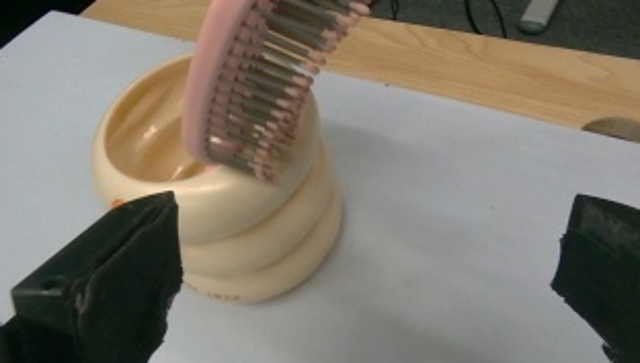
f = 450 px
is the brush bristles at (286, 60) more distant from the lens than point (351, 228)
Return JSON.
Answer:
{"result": false}
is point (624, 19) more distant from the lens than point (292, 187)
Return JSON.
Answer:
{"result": true}
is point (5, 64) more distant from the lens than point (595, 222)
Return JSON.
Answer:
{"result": true}
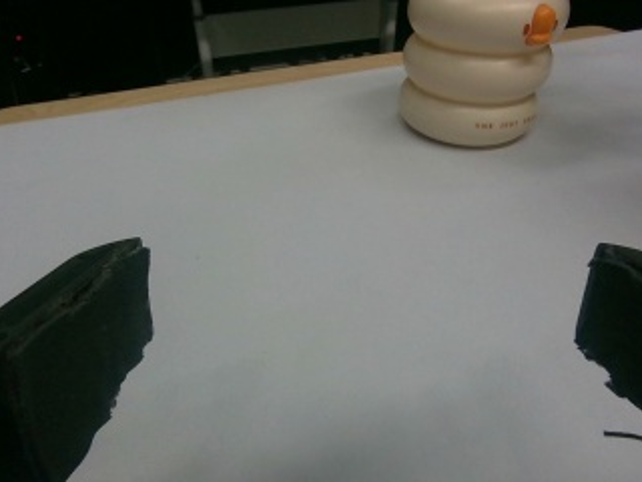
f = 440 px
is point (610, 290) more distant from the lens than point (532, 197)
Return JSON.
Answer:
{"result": false}
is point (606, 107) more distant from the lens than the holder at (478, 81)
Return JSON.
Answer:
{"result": true}
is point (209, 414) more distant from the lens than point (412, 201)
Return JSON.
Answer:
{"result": false}
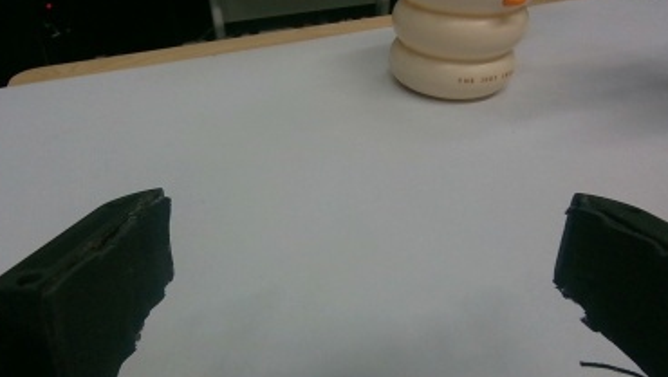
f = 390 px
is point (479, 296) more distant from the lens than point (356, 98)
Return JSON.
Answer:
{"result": false}
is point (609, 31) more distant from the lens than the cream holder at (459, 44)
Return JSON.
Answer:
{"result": true}
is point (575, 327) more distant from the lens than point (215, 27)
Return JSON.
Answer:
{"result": false}
